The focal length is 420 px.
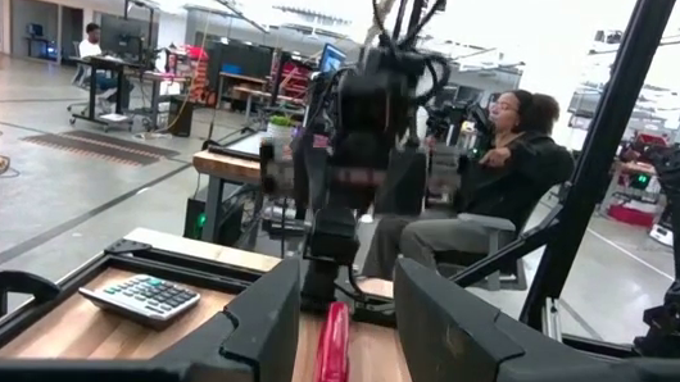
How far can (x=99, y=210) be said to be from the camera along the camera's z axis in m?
3.052

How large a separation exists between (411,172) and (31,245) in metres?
2.777

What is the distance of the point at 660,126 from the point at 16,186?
20.623 feet

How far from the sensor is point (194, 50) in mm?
5156

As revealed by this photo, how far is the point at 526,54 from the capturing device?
4599 millimetres

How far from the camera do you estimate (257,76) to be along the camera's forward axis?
17.029ft

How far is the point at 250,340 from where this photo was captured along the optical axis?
0.204ft

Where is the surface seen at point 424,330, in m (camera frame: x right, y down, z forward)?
(0.017, 0.029, 0.085)

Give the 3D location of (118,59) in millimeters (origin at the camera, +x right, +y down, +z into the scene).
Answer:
(-2791, -1657, 5106)

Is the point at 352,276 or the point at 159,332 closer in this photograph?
the point at 159,332

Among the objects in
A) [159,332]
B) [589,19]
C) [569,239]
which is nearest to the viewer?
[159,332]

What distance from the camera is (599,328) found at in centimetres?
275.7

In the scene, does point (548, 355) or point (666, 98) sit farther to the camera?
point (666, 98)

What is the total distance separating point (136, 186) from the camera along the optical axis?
12.237 ft

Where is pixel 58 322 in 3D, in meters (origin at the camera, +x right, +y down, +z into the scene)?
(-0.385, 0.179, 0.534)

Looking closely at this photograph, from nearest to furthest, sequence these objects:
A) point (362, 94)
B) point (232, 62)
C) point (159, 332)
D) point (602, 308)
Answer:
point (362, 94) → point (159, 332) → point (602, 308) → point (232, 62)

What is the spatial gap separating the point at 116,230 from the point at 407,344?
123.97 inches

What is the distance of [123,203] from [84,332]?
311.1cm

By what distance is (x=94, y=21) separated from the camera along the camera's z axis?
200.34 inches

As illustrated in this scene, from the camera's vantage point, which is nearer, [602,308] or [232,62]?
[602,308]

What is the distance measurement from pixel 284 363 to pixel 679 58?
18.697 feet

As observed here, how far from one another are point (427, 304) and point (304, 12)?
5378 mm

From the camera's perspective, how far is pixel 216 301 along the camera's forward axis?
676 mm
